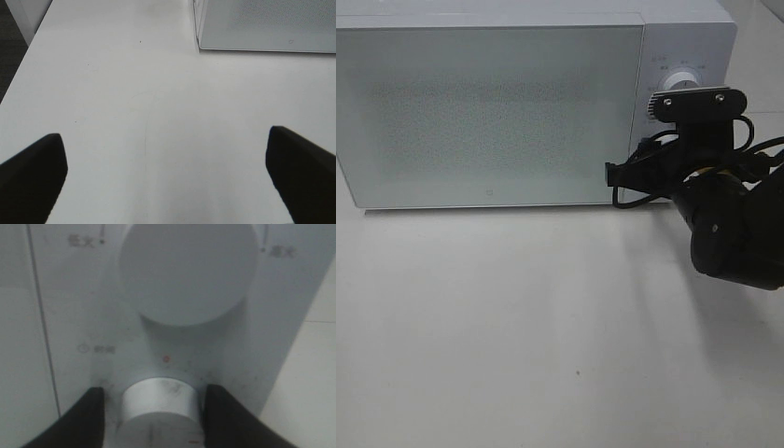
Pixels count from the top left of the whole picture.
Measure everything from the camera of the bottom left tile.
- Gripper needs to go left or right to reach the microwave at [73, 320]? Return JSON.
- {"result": "left"}
